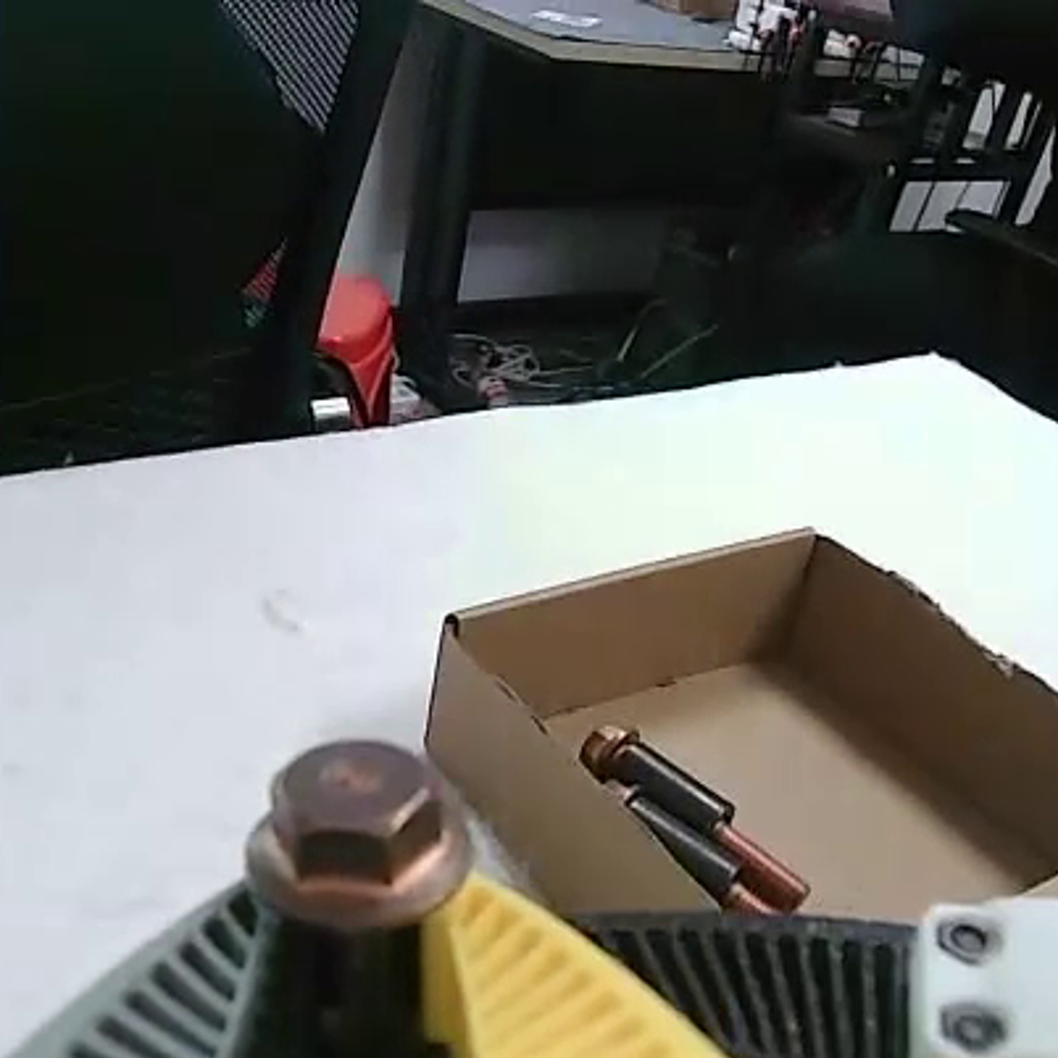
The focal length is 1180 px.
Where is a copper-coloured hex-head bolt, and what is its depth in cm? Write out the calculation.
Position in the image: (361, 848)
Edges: (359, 743), (359, 930)
Size in the image = 930 − 743 = 187 px
True size ≈ 1.9 cm
Depth = focal length × true size ÷ size in the image = 1180 × 1.9 ÷ 187 = 12.0 cm
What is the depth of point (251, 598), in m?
0.520
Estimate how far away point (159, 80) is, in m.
0.683
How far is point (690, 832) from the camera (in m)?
0.396
